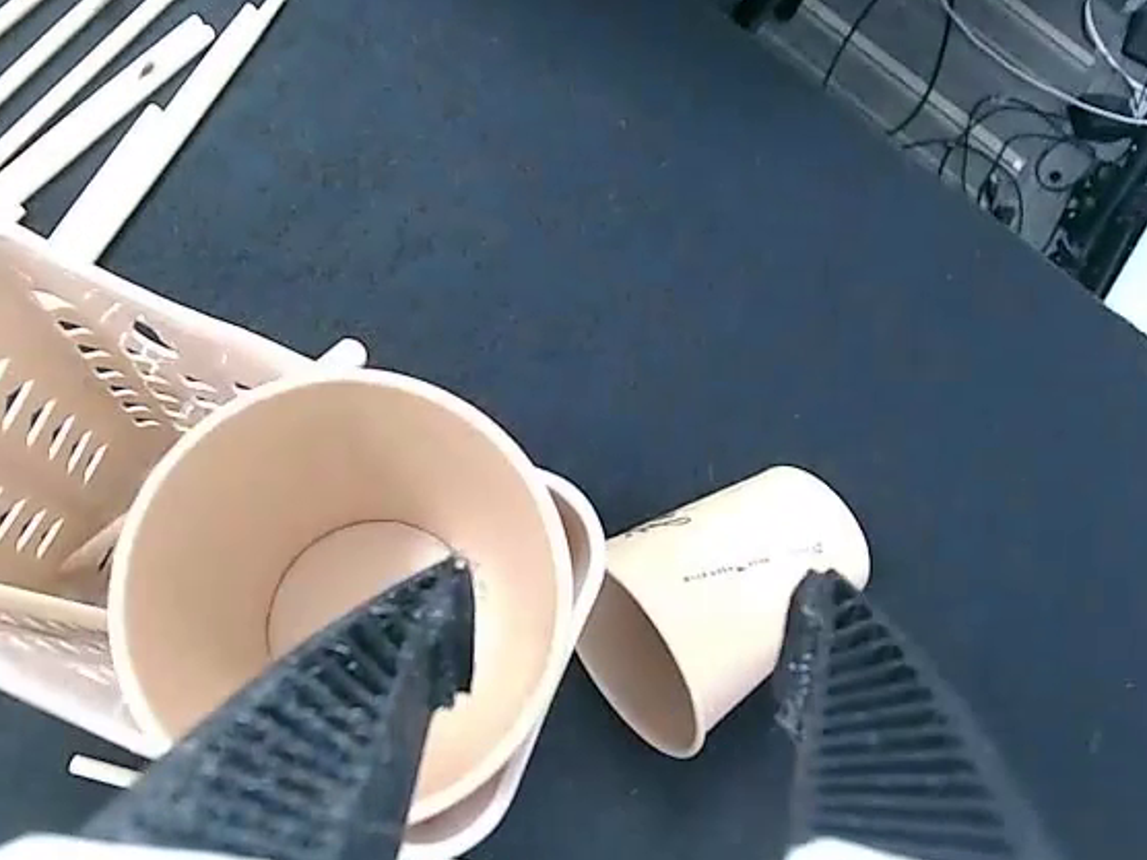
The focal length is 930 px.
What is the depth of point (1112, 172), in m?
1.313
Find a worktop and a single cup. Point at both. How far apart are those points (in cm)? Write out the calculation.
Worktop: at (749, 262), depth ≈ 38.4 cm
Single cup: at (706, 601), depth ≈ 27.7 cm
Gap across the image ≈ 12.5 cm
Depth gap = 38.4 − 27.7 = 10.7 cm
Straight-line distance = √(gap across the image² + depth gap²) = √(12.5² + 10.7²) = 16.5 cm
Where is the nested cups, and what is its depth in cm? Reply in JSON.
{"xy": [234, 508], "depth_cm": 18.8}
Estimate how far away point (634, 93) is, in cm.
39.1
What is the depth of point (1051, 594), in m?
0.371
